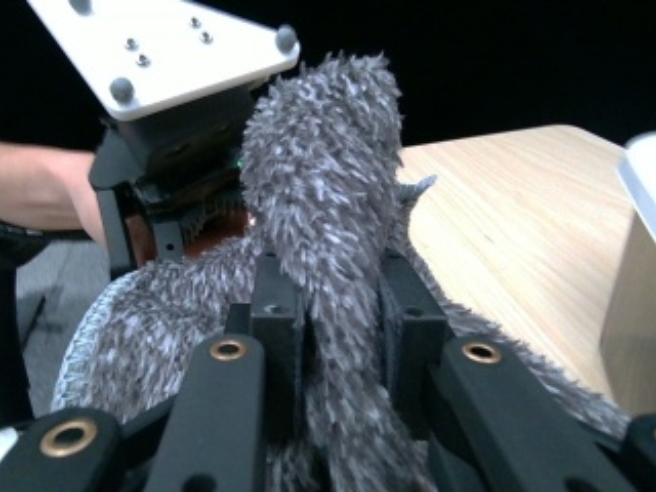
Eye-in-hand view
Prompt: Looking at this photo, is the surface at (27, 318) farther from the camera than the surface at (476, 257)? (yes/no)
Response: Yes.

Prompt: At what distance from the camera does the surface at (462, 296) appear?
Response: Approx. 0.361 m.

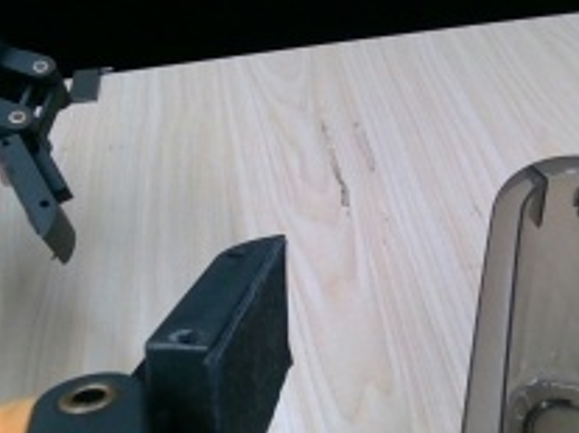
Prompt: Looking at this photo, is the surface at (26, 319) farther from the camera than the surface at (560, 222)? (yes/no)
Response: Yes.

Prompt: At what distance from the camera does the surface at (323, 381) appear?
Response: Approx. 0.309 m.

